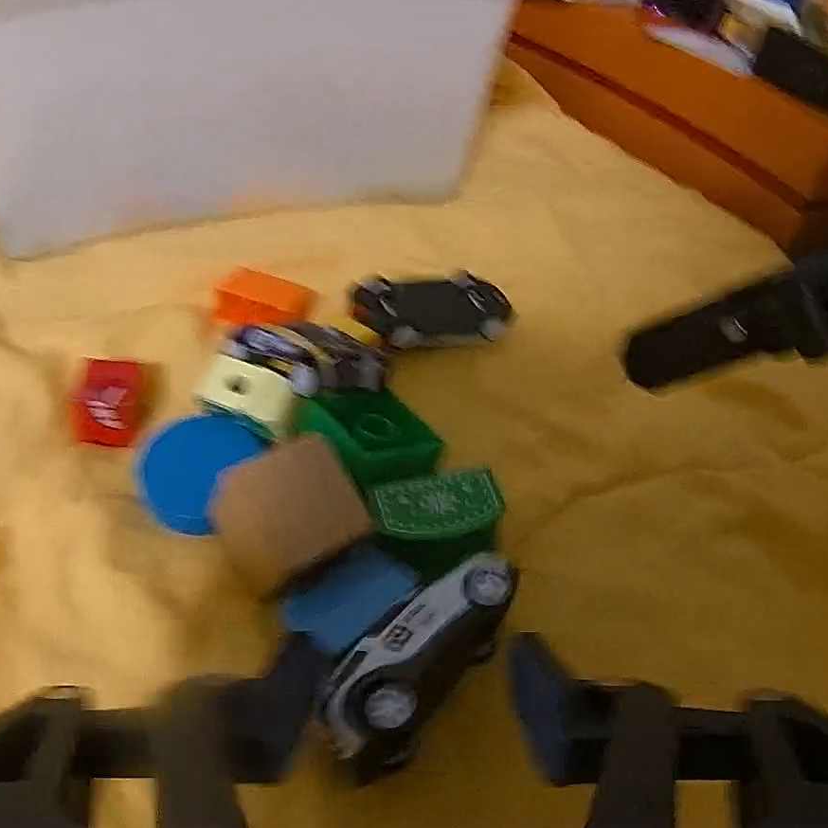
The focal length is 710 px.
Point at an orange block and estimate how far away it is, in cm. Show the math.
Position in the image: (263, 296)
Opposite edges: (210, 300), (313, 291)
Apparent size = √((313 − 210)² + (300 − 291)²) = 103 px
Actual size ≈ 3.8 cm
Distance = focal length × actual size / apparent size = 710 × 3.8 / 103 = 26.2 cm
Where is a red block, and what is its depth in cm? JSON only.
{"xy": [112, 400], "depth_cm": 20.1}
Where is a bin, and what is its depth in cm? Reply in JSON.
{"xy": [225, 73], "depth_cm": 24.4}
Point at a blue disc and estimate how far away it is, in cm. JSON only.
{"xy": [192, 471], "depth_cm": 19.5}
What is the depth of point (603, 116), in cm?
43.9
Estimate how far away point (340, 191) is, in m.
0.318
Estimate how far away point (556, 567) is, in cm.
19.9
